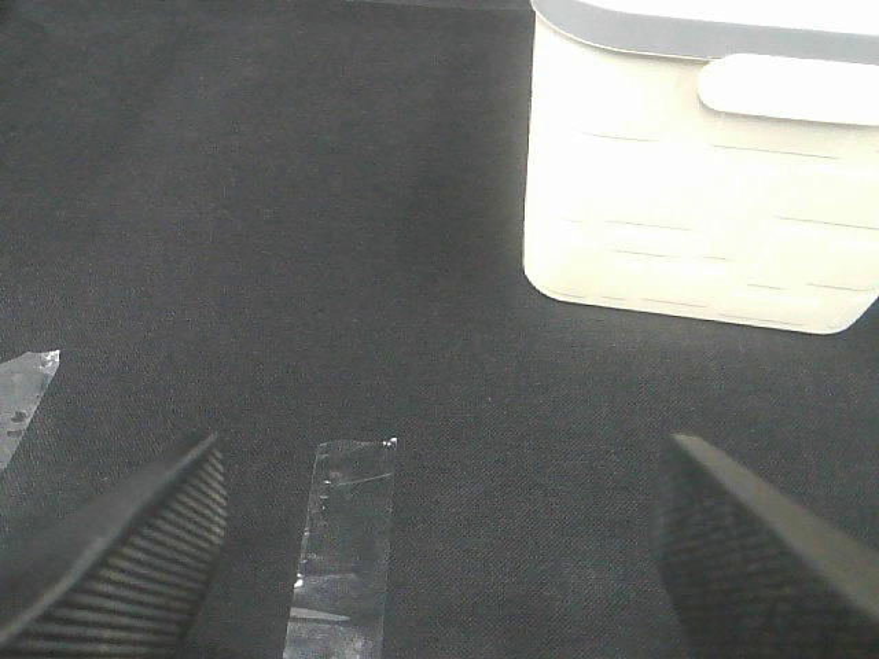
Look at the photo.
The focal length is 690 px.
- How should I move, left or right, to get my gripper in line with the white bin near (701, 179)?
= right
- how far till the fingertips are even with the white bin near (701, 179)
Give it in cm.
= 23.6
